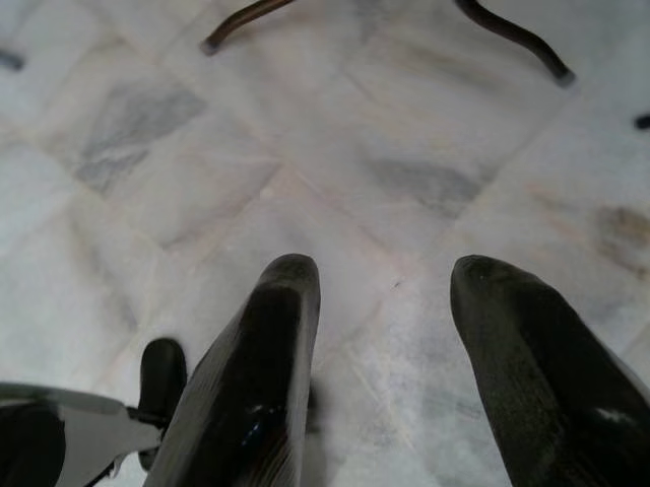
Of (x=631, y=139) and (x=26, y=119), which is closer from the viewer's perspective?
(x=631, y=139)

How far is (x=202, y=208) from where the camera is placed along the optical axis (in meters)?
0.69

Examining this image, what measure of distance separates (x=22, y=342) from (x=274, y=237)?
45.5 cm

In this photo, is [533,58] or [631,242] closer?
[631,242]

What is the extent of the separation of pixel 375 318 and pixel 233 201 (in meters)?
0.31

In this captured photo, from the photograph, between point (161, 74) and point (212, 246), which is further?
point (161, 74)

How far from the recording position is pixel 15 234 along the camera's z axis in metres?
0.71

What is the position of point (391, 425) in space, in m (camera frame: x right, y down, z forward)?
(0.101, 0.284, 0.611)

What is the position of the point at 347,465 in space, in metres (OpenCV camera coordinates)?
(0.034, 0.340, 0.604)

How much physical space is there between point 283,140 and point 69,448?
0.53 m

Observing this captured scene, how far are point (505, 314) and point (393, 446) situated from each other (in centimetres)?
61.9

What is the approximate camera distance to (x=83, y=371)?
2.164ft

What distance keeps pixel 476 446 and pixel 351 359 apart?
0.22m

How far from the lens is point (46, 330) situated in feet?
2.21

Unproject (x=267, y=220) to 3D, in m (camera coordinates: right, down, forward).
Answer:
(-0.096, -0.028, 0.684)

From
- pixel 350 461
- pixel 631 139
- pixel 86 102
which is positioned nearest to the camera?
pixel 350 461

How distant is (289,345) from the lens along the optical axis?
6.2cm

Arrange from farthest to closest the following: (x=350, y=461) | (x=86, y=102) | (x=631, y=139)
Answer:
(x=86, y=102) > (x=631, y=139) > (x=350, y=461)

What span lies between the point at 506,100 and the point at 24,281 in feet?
2.93

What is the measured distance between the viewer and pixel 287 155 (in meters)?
0.70

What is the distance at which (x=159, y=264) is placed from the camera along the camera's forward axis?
681mm

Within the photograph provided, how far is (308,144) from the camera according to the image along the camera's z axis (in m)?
0.71

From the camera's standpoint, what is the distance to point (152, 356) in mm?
615
